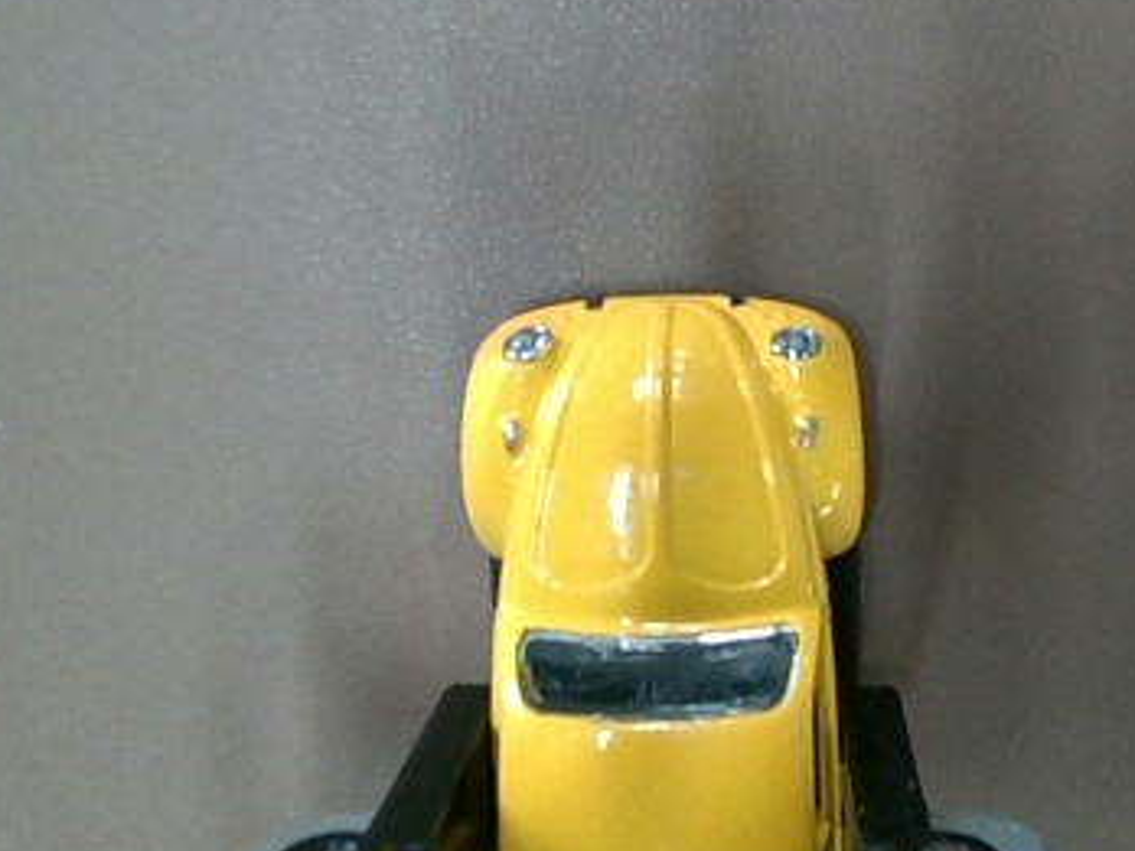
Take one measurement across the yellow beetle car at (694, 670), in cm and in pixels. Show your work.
True size ≈ 3.7 cm
Opposite edges: (494, 670), (833, 670)
Apparent size = 833 - 494 = 339 px
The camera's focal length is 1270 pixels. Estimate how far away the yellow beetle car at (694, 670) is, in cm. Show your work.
Distance from the camera = focal length * true size / apparent size = 1270 * 3.7 / 339 = 13.9 cm
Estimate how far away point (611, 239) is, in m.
0.161
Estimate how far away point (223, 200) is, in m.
0.161
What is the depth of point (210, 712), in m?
0.167
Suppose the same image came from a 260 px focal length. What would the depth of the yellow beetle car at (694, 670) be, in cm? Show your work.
Distance from the camera = focal length * true size / apparent size = 260 * 3.7 / 339 = 2.8 cm
